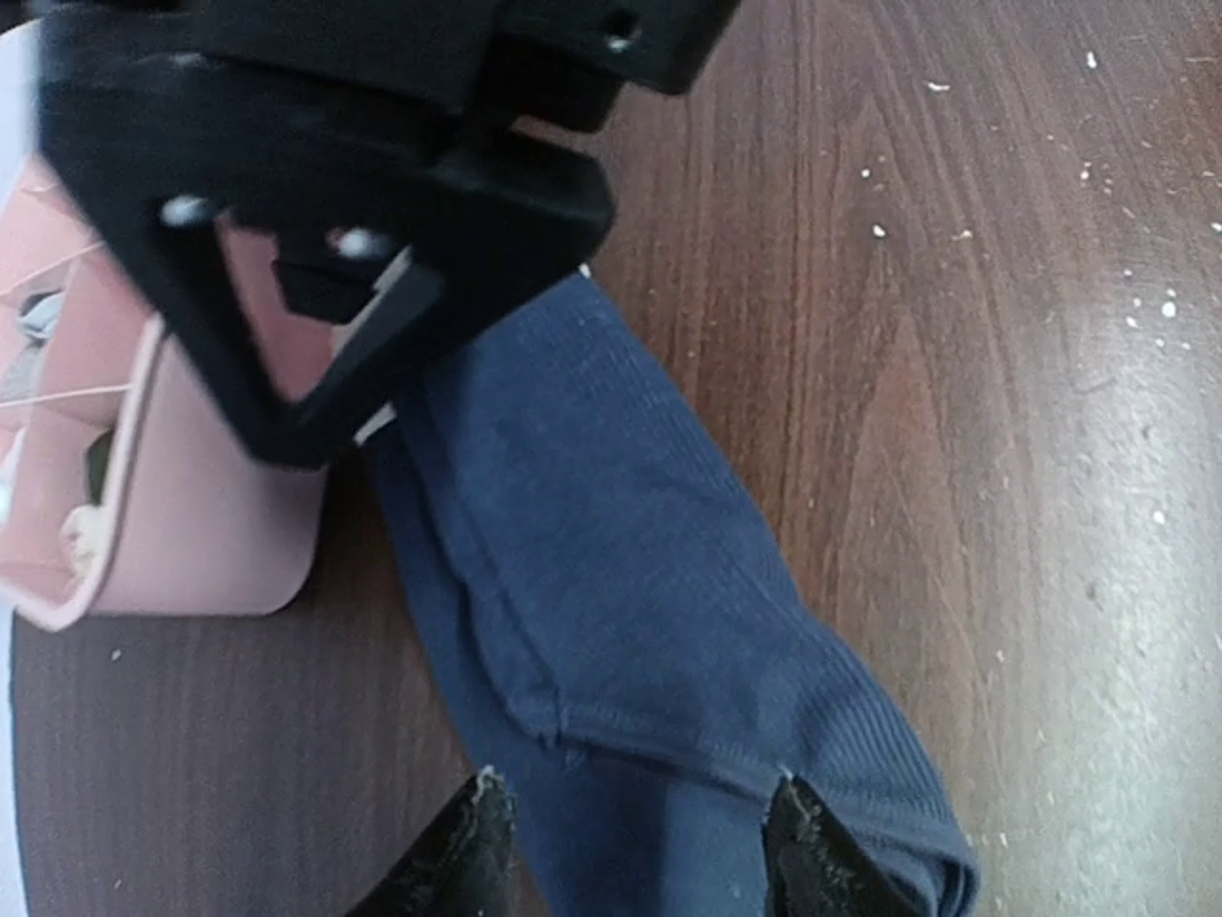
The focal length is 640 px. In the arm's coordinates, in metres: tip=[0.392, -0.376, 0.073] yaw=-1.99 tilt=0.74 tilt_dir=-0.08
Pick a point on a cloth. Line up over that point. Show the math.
Cloth: pixel (631, 658)
Going straight down, the gripper lands at: (695, 762)
Offset right in the picture ≈ -0.015 m
Offset up in the picture ≈ 0.025 m
Picture right, in the arm's axes = (cos(yaw), sin(yaw)) = (cos(-1.99), sin(-1.99)) = (-0.407, -0.913)
Picture up, in the arm's axes = (-sin(yaw), cos(yaw)) = (0.913, -0.407)
Move = offset right * picture right + offset up * picture up = -0.015 * (-0.407, -0.913) + 0.025 * (0.913, -0.407) = (0.029, 0.004) m
New position = tip + move = (0.392, -0.376) + (0.029, 0.004) = (0.421, -0.372) m
Distance to move = sqrt(0.029^2 + 0.004^2) = 0.029 m
Lined up to begin with (within 0.02 m)? 0.029 >= 0.02, so no
